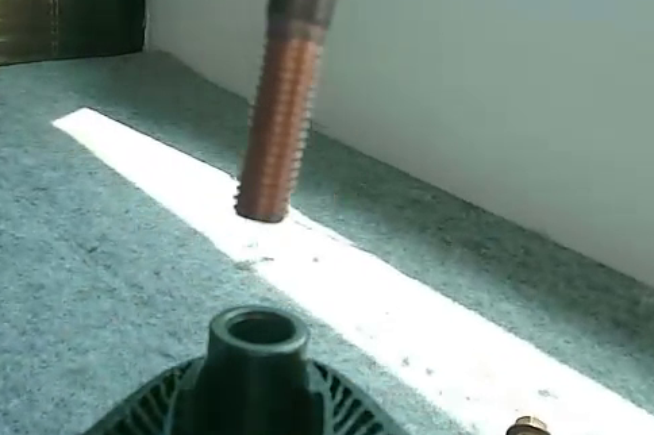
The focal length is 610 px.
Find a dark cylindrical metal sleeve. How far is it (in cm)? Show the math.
Position in the image: (252, 380)
Edge pixels: (201, 400), (297, 415)
Size in pixels = √((297 - 201)² + (415 - 400)²) = 97 px
Actual size ≈ 1.8 cm
Distance = focal length · actual size / size in pixels = 610 · 1.8 / 97 = 11.3 cm
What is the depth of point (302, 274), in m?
0.39
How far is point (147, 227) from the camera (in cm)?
40.9
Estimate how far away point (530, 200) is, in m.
0.48
